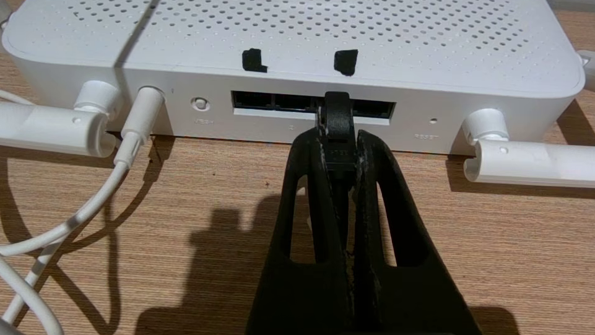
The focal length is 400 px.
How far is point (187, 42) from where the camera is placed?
149mm

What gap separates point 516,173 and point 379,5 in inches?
3.35

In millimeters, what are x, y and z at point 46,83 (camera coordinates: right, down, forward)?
(-96, -32, 152)

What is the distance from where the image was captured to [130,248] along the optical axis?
0.15 m

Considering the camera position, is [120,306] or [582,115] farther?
[582,115]

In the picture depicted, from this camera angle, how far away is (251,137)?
17.3 cm

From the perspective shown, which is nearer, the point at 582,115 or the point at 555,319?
the point at 555,319

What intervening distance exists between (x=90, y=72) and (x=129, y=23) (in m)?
0.03

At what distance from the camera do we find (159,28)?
0.15 meters

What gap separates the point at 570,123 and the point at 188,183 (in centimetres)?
18.3

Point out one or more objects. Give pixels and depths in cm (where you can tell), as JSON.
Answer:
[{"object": "ethernet cable", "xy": [337, 118]}, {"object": "router", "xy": [290, 12], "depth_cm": 15.9}]

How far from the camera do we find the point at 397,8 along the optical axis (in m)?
0.16

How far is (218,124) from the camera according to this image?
0.544 feet

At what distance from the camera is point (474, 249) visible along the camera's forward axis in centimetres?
15.3

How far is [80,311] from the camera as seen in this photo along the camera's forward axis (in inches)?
5.34

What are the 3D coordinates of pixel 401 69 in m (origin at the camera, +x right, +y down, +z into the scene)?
(0.038, -0.036, 0.145)

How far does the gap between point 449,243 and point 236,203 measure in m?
0.09
